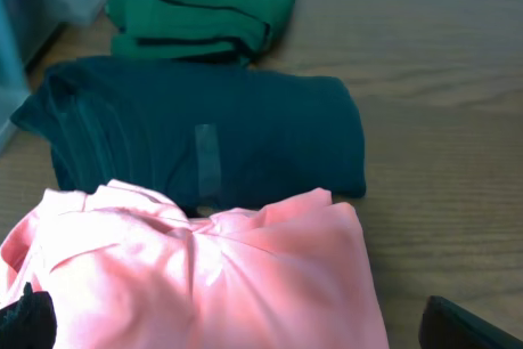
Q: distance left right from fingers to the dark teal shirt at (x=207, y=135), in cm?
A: Close to 1.8cm to the left.
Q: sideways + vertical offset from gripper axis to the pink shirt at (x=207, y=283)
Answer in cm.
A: Shift 1.3cm to the left and 3.6cm down.
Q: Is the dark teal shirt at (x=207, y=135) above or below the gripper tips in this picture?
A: In the picture, the dark teal shirt at (x=207, y=135) is above the gripper tips.
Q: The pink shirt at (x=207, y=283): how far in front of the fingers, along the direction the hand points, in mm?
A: About 61mm, forward only.
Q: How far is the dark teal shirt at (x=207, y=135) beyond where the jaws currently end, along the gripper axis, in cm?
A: Estimated 14.2cm.
